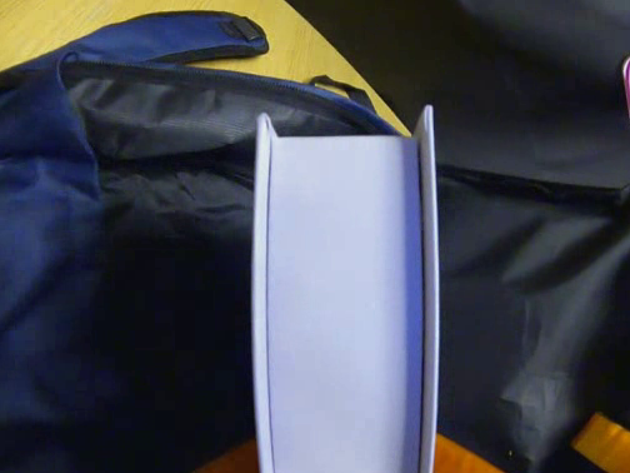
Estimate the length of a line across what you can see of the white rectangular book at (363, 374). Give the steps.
Actual size ~ 4.3 cm
Edge pixels: (254, 374), (438, 374)
Apparent size = 438 - 254 = 184 px
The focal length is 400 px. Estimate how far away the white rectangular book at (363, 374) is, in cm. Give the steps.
Distance from the camera = focal length * actual size / apparent size = 400 * 4.3 / 184 = 9.3 cm
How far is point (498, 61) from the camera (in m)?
0.414
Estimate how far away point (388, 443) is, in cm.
8.7
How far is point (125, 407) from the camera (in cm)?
14.2
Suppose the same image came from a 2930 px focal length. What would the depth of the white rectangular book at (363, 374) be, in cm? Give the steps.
Distance from the camera = focal length * actual size / apparent size = 2930 * 4.3 / 184 = 68.5 cm
